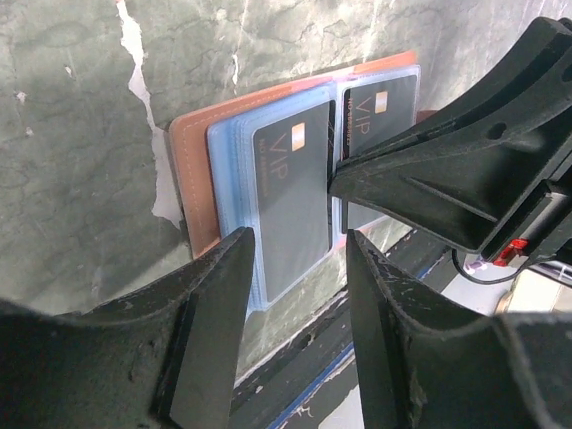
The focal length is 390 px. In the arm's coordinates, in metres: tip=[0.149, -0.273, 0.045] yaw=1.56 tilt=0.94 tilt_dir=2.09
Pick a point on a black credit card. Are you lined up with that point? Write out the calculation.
Black credit card: pixel (292, 146)
Going straight down, the gripper lands at: (268, 217)
Gap right in the image ≈ 0.017 m
Gap up in the image ≈ 0.027 m
Image right, in the arm's axes = (cos(yaw), sin(yaw)) = (cos(1.56), sin(1.56)) = (0.011, 1.000)
Image up, in the arm's axes = (-sin(yaw), cos(yaw)) = (-1.000, 0.011)
Move = gap right × image right + gap up × image up = 0.017 × (0.011, 1.000) + 0.027 × (-1.000, 0.011) = (-0.027, 0.017) m
Target = tip + move = (0.149, -0.273) + (-0.027, 0.017) = (0.122, -0.256) m
Length of the move = √((-0.027)² + 0.017²) = 0.032 m
Lined up (within 0.02 m)? 0.032 ≥ 0.02, so no
